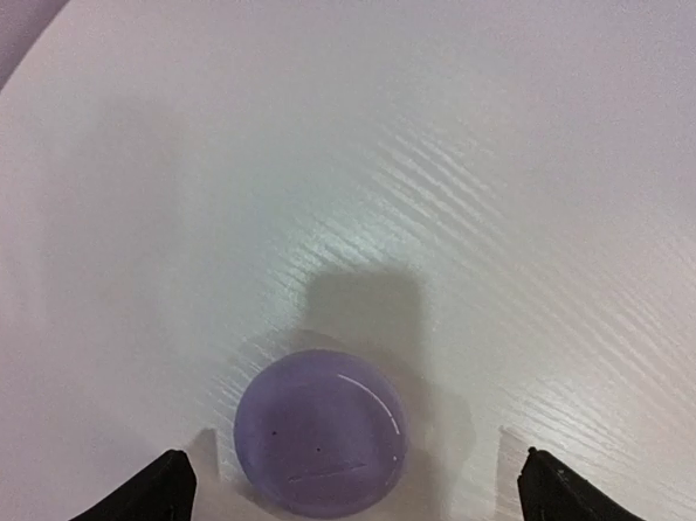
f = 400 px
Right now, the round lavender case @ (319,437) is 15mm from the gripper tips.
